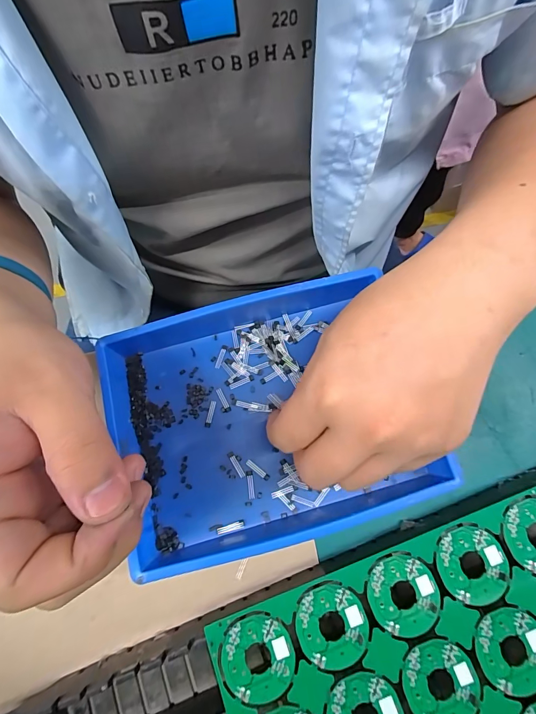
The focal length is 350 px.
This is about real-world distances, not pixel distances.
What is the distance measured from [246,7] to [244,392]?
0.668ft

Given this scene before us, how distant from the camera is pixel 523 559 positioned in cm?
20.0

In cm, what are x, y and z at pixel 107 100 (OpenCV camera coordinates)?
(-8.6, -13.7, 18.9)

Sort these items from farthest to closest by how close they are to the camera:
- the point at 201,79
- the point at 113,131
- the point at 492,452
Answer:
the point at 492,452 > the point at 113,131 > the point at 201,79

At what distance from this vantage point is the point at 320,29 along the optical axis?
0.505 ft

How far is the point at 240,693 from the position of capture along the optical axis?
185 millimetres

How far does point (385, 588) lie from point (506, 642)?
67mm

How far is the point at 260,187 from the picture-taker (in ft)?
0.877

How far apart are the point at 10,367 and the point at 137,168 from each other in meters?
0.162

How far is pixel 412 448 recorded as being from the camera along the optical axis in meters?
0.164

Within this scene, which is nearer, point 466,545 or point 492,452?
point 466,545

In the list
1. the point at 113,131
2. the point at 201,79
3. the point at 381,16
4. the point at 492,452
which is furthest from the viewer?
the point at 492,452

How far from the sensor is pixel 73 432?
13.7cm

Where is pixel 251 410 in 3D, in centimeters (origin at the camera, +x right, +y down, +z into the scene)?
(-1.1, 3.7, 24.9)

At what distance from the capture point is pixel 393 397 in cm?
15.8

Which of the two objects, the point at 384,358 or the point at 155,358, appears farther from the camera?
the point at 155,358

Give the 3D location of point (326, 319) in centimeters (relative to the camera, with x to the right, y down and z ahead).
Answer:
(4.4, -2.8, 26.7)

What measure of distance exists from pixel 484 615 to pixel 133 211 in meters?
0.347

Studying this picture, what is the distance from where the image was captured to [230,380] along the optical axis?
25.5 centimetres

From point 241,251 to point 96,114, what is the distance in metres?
0.140

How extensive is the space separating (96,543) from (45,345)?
0.088m

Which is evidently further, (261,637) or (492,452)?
(492,452)

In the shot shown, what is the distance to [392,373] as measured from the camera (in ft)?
0.522
